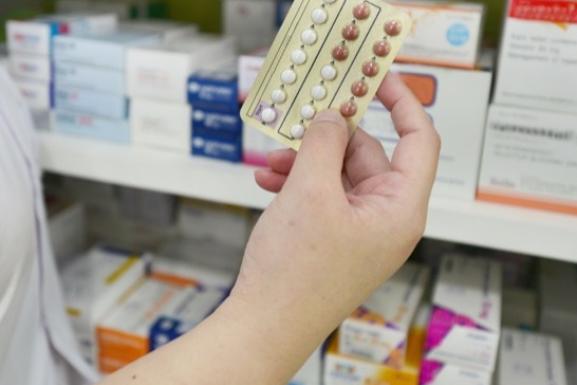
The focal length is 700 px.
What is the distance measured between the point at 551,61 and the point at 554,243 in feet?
0.66

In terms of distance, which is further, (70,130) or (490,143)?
(70,130)

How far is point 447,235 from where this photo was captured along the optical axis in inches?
33.0

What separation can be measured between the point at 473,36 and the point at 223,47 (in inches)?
14.9

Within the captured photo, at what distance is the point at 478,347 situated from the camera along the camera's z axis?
87cm

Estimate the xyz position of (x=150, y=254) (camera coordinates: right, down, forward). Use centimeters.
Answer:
(-24, 11, 121)

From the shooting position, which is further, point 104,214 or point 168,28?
point 104,214

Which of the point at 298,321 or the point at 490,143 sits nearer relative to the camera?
the point at 298,321

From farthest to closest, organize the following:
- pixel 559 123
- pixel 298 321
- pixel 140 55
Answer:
pixel 140 55 > pixel 559 123 > pixel 298 321

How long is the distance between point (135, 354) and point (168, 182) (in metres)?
0.27

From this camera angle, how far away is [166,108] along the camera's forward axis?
37.6 inches

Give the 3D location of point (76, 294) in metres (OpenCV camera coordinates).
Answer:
(-0.33, 0.16, 1.08)

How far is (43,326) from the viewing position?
0.86 metres

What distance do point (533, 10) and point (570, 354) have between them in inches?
21.5

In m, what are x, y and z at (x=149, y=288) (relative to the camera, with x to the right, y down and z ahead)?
(-0.22, 0.15, 1.13)

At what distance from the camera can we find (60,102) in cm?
100

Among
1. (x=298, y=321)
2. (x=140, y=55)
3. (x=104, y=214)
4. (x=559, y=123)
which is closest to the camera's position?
(x=298, y=321)

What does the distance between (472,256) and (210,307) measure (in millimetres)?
417

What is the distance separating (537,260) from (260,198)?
54cm

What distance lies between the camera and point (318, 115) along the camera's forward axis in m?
0.53

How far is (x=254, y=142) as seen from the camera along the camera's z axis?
92 cm

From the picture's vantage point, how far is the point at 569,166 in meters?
0.80

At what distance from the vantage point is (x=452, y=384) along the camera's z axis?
2.97 feet
